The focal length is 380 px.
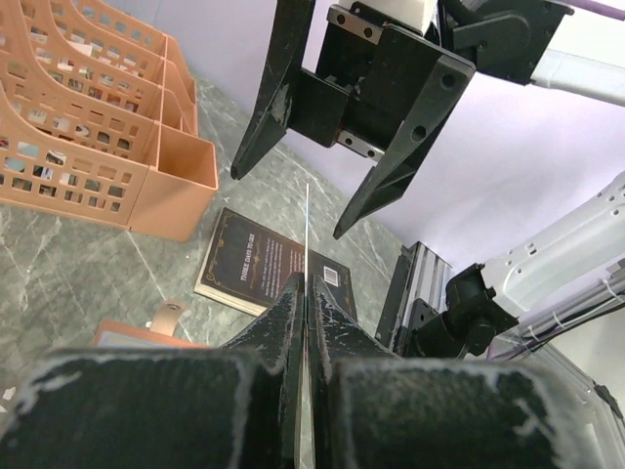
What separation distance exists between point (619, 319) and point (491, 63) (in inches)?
37.40

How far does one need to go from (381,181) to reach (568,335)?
94.7cm

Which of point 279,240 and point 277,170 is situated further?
point 277,170

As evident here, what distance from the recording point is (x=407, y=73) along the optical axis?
23.4 cm

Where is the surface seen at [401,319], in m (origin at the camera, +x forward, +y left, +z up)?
(0.589, -0.139, -0.128)

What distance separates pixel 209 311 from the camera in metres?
0.40

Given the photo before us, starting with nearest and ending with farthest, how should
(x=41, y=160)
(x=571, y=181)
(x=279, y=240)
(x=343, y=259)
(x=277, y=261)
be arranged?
1. (x=41, y=160)
2. (x=277, y=261)
3. (x=279, y=240)
4. (x=343, y=259)
5. (x=571, y=181)

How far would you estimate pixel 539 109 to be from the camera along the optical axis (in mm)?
618

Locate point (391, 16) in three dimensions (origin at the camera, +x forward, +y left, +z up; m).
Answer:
(0.230, -0.048, 0.134)

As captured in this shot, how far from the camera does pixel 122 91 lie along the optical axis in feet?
1.50

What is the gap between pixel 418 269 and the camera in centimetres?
72.3

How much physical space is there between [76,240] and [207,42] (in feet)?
1.83

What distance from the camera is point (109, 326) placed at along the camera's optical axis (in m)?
0.33

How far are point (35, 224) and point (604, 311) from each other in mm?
860

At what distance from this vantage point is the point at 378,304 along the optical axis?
0.58 m

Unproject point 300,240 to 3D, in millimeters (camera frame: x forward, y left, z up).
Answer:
(573, 17, -6)

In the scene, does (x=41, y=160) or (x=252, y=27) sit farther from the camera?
(x=252, y=27)

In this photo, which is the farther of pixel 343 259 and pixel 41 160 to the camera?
pixel 343 259

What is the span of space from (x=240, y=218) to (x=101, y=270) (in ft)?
0.63

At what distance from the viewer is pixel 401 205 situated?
2.547 ft

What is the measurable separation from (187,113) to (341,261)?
1.039ft

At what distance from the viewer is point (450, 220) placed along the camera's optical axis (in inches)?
29.88

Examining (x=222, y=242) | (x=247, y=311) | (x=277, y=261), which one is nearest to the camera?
(x=247, y=311)
